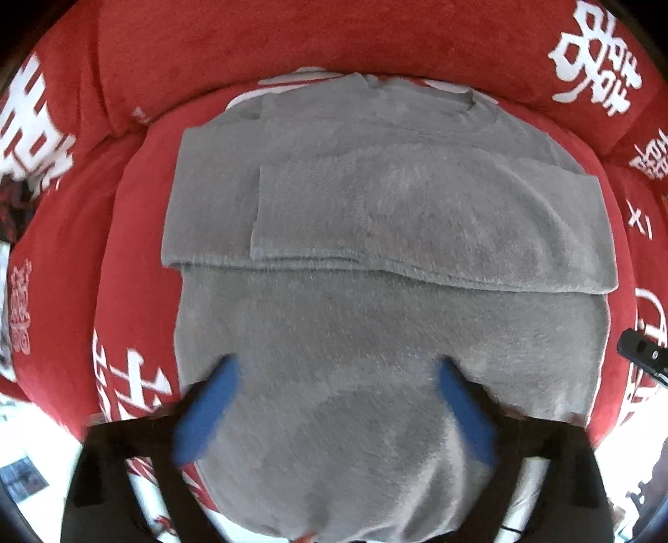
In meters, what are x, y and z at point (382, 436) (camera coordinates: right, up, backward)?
(0.029, -0.095, -0.139)

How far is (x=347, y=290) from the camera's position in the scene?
0.167 meters

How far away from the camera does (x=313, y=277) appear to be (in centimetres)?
16.9

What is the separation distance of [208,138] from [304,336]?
0.666 feet

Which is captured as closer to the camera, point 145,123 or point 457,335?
point 457,335

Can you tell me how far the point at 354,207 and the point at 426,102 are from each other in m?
0.169

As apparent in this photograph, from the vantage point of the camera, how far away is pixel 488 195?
168mm

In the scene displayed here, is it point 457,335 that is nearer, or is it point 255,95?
point 457,335

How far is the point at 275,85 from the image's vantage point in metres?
0.229

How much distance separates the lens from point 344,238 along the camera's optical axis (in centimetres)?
16.0

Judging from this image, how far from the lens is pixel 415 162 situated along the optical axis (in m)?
0.176

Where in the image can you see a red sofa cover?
(234, 46)

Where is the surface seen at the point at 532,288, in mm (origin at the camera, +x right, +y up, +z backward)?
(151, -4, -155)

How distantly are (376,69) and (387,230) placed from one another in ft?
0.711

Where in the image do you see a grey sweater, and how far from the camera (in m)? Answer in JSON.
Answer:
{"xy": [376, 217], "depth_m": 0.165}

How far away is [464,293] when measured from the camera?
0.162 meters

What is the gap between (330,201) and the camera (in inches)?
6.61

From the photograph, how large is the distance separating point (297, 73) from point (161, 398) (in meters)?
0.366

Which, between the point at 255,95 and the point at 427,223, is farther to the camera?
the point at 255,95
